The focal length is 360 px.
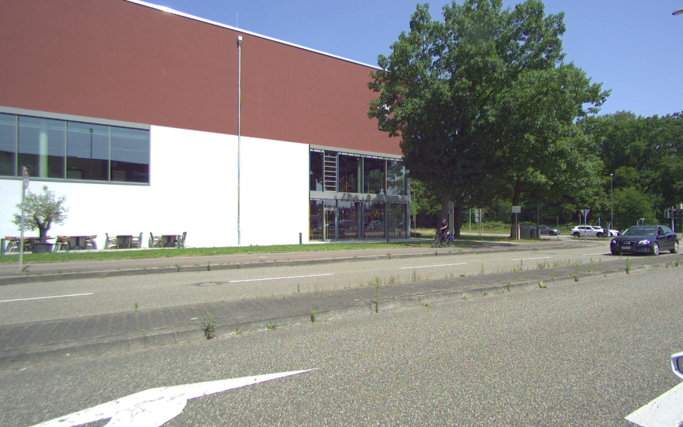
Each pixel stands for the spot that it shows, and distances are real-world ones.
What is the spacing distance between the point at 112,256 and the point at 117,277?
4.22 meters

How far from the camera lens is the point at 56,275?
34.0ft

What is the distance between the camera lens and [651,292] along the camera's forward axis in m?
6.92

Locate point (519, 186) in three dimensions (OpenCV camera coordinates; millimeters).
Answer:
(20418, -2934, 40660)

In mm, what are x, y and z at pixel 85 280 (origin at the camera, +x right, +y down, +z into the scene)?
(-6961, 1744, 9677)

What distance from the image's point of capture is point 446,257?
597 inches

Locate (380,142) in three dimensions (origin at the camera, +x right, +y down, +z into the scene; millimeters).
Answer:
(3403, -5919, 30862)

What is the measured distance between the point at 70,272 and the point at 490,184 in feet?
143

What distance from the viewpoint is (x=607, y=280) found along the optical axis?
821 centimetres

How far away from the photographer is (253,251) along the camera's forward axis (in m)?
16.4

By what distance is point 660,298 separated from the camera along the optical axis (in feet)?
21.0

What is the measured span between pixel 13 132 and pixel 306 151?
16721 millimetres

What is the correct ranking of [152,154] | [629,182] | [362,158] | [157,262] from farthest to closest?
[629,182]
[362,158]
[152,154]
[157,262]

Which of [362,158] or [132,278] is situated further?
[362,158]

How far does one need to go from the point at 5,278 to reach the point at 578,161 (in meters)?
40.3

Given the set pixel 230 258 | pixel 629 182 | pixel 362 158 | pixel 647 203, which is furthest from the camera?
pixel 629 182

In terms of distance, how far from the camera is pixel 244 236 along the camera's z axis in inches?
972

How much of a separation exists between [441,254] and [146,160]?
1804 cm

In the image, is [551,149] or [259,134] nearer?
[551,149]

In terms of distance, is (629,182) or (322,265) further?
(629,182)

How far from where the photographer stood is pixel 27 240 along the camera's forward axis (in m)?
18.8

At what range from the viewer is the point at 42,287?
27.5 ft

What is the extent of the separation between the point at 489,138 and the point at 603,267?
541 inches
